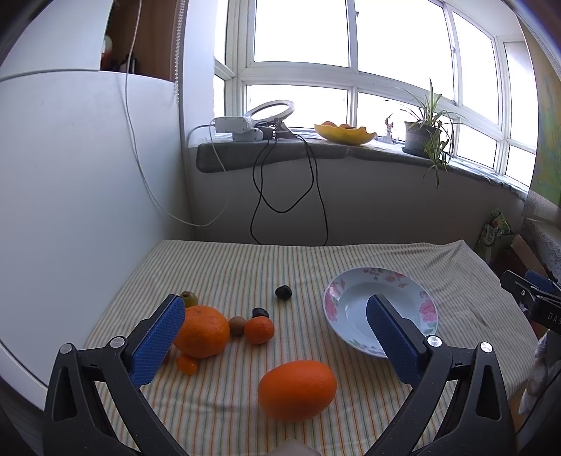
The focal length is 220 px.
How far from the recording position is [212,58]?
626mm

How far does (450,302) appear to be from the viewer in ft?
0.922

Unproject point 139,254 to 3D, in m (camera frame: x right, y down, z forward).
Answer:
(-0.290, 0.048, 0.390)

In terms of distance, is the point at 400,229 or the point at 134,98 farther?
the point at 400,229

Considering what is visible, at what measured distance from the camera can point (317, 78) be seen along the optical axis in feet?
3.392

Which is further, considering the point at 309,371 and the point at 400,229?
the point at 400,229

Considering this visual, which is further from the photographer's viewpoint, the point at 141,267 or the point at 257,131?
the point at 257,131

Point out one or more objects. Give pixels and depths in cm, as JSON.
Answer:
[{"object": "striped cloth", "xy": [228, 274], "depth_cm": 37.6}, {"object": "brown fruit", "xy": [237, 325], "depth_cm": 26.3}, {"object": "tiny orange fruit", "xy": [187, 364], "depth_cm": 20.1}, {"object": "green fruit", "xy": [189, 298], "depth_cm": 29.1}, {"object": "big orange", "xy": [202, 332], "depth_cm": 21.0}, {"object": "dark plum", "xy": [260, 312], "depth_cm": 28.4}]

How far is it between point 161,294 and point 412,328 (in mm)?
362

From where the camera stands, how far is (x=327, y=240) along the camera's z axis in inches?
26.49

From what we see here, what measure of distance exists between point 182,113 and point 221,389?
64.2 centimetres

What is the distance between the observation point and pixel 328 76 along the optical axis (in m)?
1.025

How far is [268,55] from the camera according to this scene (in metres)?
1.003

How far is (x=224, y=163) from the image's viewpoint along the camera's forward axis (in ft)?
1.857

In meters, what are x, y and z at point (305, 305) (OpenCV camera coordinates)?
(0.044, 0.112, 0.315)

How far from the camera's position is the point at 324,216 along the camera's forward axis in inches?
24.99

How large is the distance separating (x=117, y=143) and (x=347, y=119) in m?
1.287

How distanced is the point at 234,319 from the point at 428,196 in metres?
0.691
